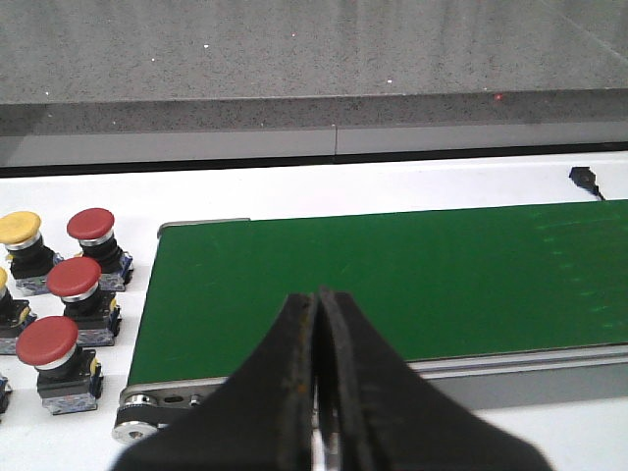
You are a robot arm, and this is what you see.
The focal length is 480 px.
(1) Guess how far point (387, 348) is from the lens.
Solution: Maybe 3.4 in.
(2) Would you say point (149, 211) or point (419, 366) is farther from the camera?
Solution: Point (149, 211) sits farther back.
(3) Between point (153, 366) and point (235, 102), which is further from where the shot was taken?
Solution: My answer is point (235, 102).
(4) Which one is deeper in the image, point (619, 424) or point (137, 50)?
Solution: Point (137, 50) is further away.
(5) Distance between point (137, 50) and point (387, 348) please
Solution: I'd say 25.5 in.
